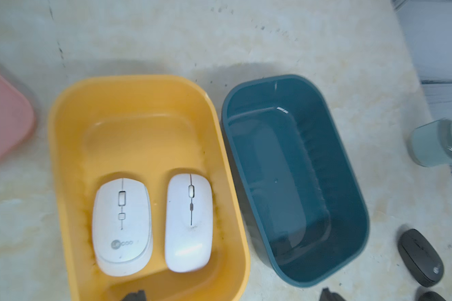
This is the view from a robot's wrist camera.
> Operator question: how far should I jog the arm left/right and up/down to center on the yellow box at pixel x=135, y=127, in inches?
left: 4.4 in, up: 0.1 in
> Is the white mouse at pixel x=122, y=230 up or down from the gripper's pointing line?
down
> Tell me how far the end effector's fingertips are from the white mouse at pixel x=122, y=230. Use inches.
6.9 in
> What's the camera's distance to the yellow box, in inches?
11.1 in
